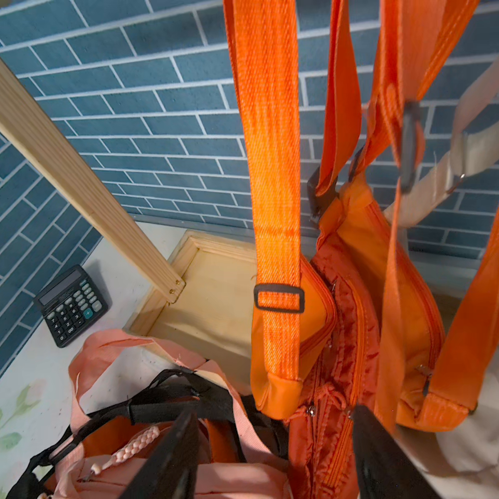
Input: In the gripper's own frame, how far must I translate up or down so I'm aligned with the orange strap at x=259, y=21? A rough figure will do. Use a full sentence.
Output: The up/down move of the end effector in its own frame that lines it up with the orange strap at x=259, y=21 is 5 in up.
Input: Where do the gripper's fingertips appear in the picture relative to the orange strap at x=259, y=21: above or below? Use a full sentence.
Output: In the picture, the gripper's fingertips are below the orange strap at x=259, y=21.
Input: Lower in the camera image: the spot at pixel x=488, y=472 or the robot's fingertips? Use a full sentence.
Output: In the camera image, the spot at pixel x=488, y=472 appears lower than the robot's fingertips.
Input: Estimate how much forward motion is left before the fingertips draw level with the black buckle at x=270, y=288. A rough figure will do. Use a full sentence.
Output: The axial distance from the jaws to the black buckle at x=270, y=288 is 3 in.
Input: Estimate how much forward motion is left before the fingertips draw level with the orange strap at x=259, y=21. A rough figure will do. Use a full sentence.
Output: The axial distance from the jaws to the orange strap at x=259, y=21 is 3 in.
